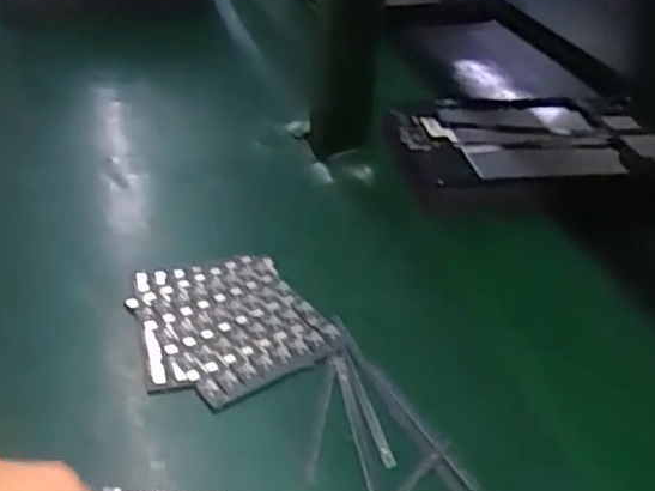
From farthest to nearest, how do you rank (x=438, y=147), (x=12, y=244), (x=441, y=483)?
1. (x=12, y=244)
2. (x=438, y=147)
3. (x=441, y=483)

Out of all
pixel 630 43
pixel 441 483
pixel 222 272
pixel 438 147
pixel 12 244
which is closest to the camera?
pixel 441 483

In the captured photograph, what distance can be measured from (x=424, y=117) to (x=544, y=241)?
17.3cm

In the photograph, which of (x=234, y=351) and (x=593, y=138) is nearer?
(x=234, y=351)

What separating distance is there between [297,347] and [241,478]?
0.10 meters

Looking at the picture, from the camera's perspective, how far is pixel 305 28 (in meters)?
1.02

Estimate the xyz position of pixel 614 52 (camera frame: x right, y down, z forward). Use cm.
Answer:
(44.1, -29.7, 117.2)

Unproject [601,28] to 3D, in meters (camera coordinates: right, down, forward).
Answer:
(0.417, -0.332, 1.161)

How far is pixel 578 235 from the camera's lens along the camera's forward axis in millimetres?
577

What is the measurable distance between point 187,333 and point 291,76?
2.308 ft

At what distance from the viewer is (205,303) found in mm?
469

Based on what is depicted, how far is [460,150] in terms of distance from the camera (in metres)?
0.63

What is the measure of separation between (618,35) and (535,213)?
726mm

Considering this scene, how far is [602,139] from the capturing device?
649 mm

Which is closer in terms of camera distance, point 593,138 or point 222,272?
point 222,272

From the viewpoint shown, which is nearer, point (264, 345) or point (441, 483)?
point (441, 483)

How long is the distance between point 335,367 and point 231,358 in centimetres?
6.0

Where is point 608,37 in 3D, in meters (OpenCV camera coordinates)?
(0.429, -0.318, 1.164)

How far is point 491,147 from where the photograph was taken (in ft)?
2.07

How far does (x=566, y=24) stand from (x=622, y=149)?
612 mm

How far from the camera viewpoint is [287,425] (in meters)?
0.40

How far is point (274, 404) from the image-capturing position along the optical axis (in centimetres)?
41.0

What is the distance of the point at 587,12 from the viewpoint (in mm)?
1157
